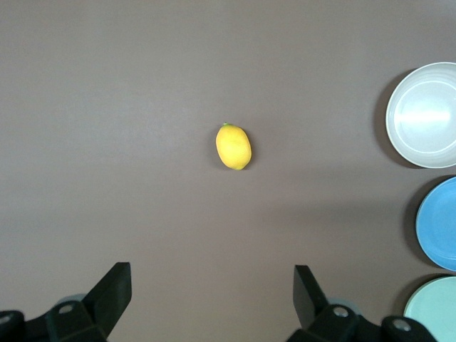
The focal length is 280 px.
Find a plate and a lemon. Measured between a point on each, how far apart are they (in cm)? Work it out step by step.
Plate: pixel (422, 105), depth ≈ 52.9 cm
Lemon: pixel (231, 140), depth ≈ 50.2 cm
Gap in the image plane ≈ 37.5 cm
Depth gap = 52.9 - 50.2 = 2.7 cm
Distance = √(gap in the image plane² + depth gap²) = √(37.5² + 2.7²) = 37.6 cm
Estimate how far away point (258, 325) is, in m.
0.603
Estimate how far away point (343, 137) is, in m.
0.551
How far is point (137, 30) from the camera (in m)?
0.544
